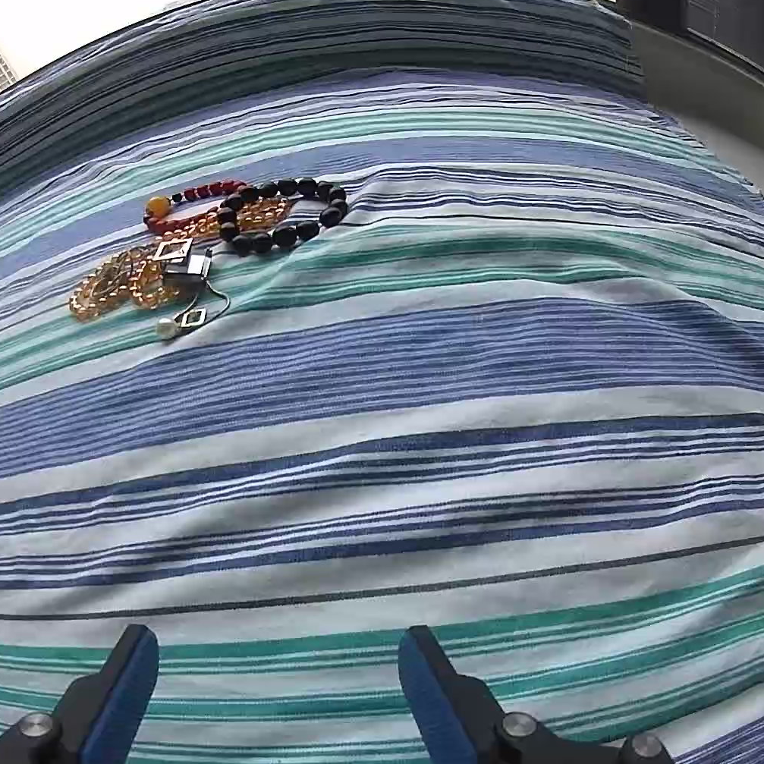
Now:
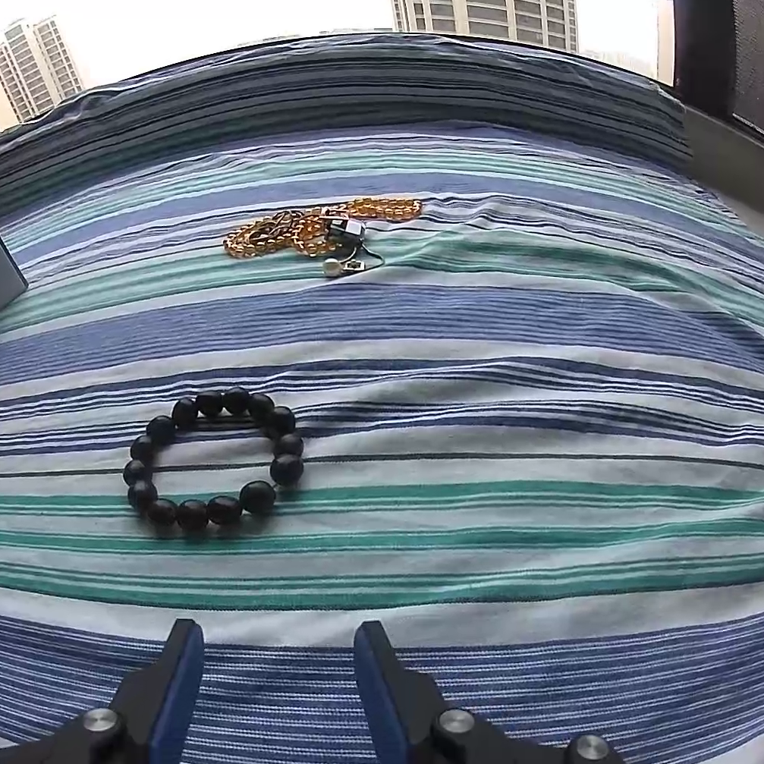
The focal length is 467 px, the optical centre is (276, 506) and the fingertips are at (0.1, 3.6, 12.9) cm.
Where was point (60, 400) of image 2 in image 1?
out of view
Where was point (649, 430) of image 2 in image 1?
[551, 524]
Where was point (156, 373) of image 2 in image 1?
[4, 497]
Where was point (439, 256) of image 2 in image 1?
[294, 284]
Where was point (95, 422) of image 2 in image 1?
out of view
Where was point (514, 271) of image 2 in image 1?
[393, 287]
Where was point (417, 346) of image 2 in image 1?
[247, 441]
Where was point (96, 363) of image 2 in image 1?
out of view
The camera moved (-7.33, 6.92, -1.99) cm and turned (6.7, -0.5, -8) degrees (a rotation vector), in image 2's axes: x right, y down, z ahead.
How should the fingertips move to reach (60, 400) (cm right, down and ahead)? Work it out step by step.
Same point in image 1: out of view, so can't triangulate
Depth ≈ 23.5 cm
Right of the camera ≈ -12.0 cm
Down from the camera ≈ -5.9 cm
Offset = (right, down, depth) - fingertips = (-12.0, -5.9, 23.5) - (0.1, 3.6, 12.9) = (-12.1, -9.5, 10.6) cm
Between the fingers? no
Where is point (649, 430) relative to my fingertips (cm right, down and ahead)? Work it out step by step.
Same point in image 1: (551, 524)
Lens distortion: too large to triangulate
Depth ≈ 15.6 cm
Right of the camera ≈ 16.6 cm
Down from the camera ≈ -3.4 cm
Offset = (right, down, depth) - fingertips = (16.6, -3.4, 15.6) - (0.1, 3.6, 12.9) = (16.5, -7.0, 2.7) cm
Between the fingers? no
